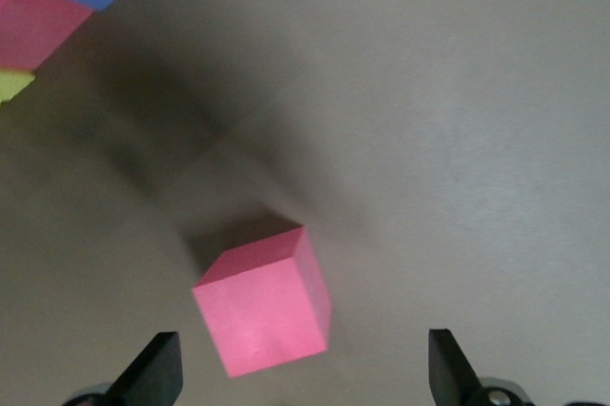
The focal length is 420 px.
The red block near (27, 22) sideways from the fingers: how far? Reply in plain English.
15.6 centimetres left, approximately.
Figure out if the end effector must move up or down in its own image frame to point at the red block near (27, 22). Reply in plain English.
Should be up.
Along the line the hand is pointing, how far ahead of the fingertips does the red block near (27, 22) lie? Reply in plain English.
Close to 8.2 centimetres.
